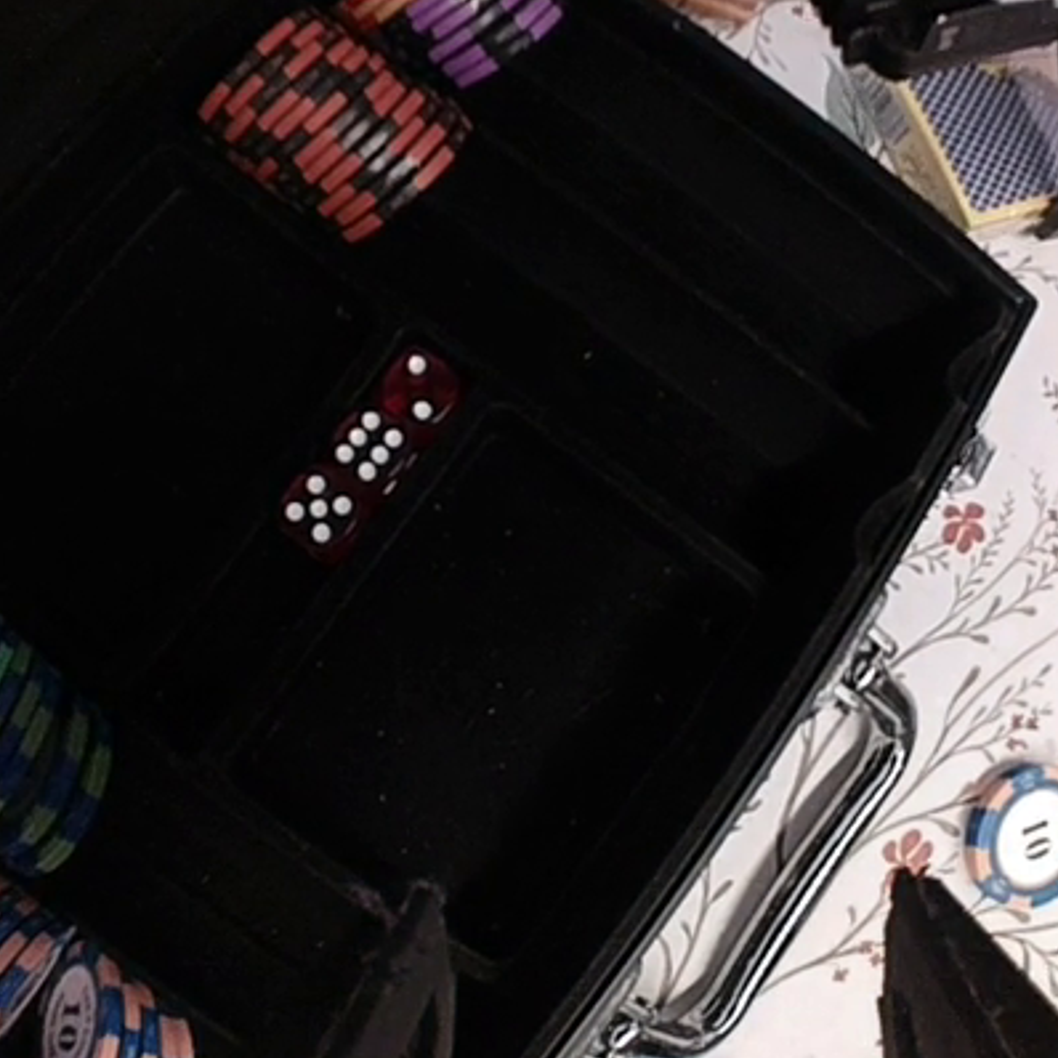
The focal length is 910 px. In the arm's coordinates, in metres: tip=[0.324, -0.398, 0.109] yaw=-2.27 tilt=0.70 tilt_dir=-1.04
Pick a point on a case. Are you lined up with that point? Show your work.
Case: pixel (426, 774)
Where the gripper would land if lowered straight down: (549, 794)
Gap right in the picture ≈ -0.027 m
Gap up in the picture ≈ 0.004 m
Picture right, in the arm's axes = (cos(yaw), sin(yaw)) = (cos(-2.27), sin(-2.27)) = (-0.644, -0.765)
Picture up, in the arm's axes = (-sin(yaw), cos(yaw)) = (0.765, -0.644)
Move = gap right · picture right + gap up · picture up = -0.027 · (-0.644, -0.765) + 0.004 · (0.765, -0.644) = (0.020, 0.018) m
Goal = tip + move = (0.324, -0.398) + (0.020, 0.018) = (0.344, -0.380) m
Length of the move = √(0.020² + 0.018²) = 0.027 m
Lined up (within 0.02 m)? 0.027 ≥ 0.02, so no
